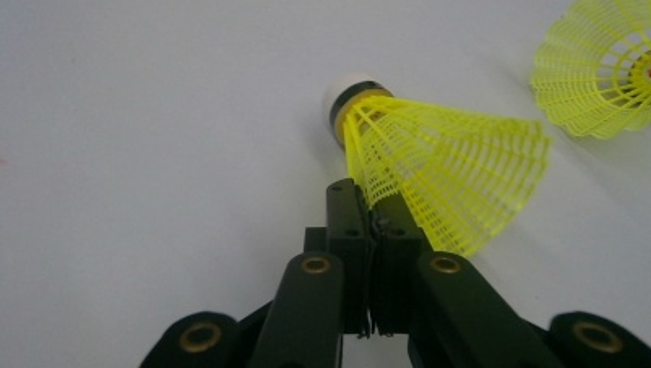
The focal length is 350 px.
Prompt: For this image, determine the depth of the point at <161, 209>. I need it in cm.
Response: 12.8

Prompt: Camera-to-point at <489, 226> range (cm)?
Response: 11.9

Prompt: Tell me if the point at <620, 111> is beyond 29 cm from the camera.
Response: Nope

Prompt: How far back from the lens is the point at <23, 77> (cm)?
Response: 15.1

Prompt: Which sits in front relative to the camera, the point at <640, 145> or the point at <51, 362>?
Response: point at <51, 362>

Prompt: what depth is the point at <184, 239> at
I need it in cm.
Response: 12.3

